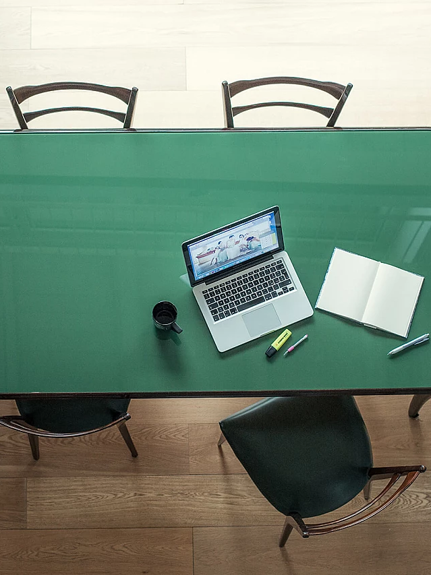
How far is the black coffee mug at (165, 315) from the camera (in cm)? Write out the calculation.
Edges: (166, 301), (166, 331)
Real span parallel to the image plane: about 9.4 cm
Span in the image = 331 - 301 = 30 px
Focal length: about 650 px
Distance = focal length * real span / span in the image = 650 * 9.4 / 30 = 203.7 cm
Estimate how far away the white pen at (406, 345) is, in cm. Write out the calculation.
Edges: (387, 355), (429, 336)
Real span parallel to the image plane: about 14.1 cm
Span in the image = sqrt((429 - 387)^2 + (355 - 336)^2) = 46 px
Distance = focal length * real span / span in the image = 650 * 14.1 / 46 = 199.2 cm
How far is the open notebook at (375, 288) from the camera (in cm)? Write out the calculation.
Edges: (324, 278), (416, 307)
Real span parallel to the image plane: about 30.4 cm
Span in the image = sqrt((416 - 324)^2 + (307 - 278)^2) = 96 px
Distance = focal length * real span / span in the image = 650 * 30.4 / 96 = 205.8 cm
